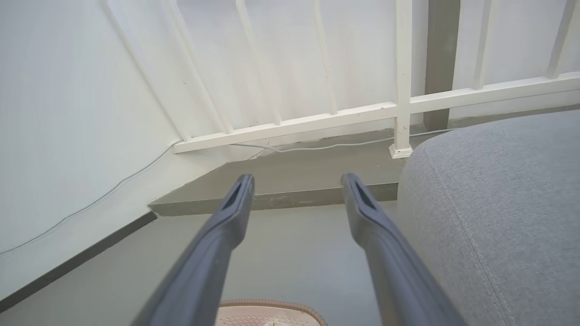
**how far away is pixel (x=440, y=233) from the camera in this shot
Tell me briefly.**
In this image, the depth of pixel (x=440, y=233) is roughly 10.4 in.

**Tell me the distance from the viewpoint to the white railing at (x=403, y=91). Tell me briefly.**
Looking through the camera, the white railing at (x=403, y=91) is about 25.0 in away.

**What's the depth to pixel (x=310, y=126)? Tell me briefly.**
Pixel (x=310, y=126) lies at roughly 29.2 in from the camera.

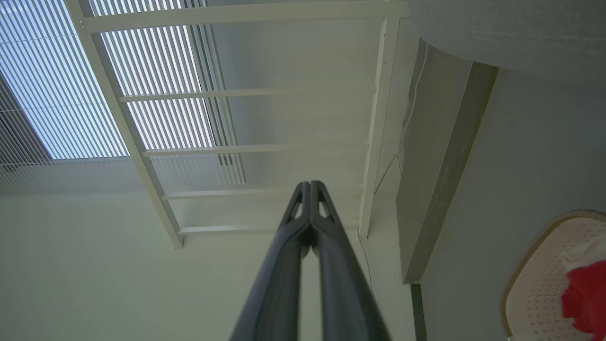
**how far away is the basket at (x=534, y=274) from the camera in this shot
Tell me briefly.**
In this image, the depth of the basket at (x=534, y=274) is roughly 14.1 in.

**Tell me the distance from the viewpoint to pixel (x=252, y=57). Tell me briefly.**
Looking through the camera, pixel (x=252, y=57) is about 34.7 in away.

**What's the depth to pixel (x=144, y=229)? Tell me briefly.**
Pixel (x=144, y=229) lies at roughly 44.4 in from the camera.

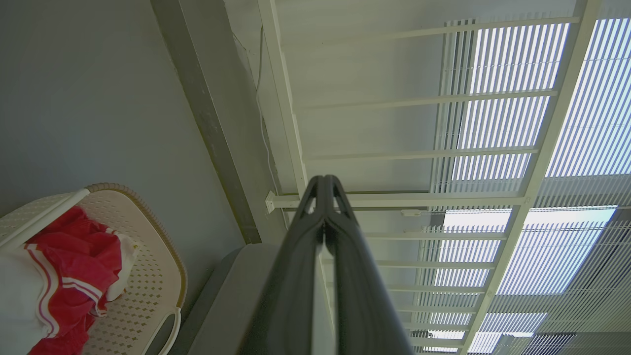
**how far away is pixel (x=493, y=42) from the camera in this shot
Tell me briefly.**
In this image, the depth of pixel (x=493, y=42) is roughly 28.6 in.

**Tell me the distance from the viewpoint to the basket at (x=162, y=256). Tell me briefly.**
Looking through the camera, the basket at (x=162, y=256) is about 17.0 in away.

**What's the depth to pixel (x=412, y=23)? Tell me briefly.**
Pixel (x=412, y=23) lies at roughly 31.3 in from the camera.

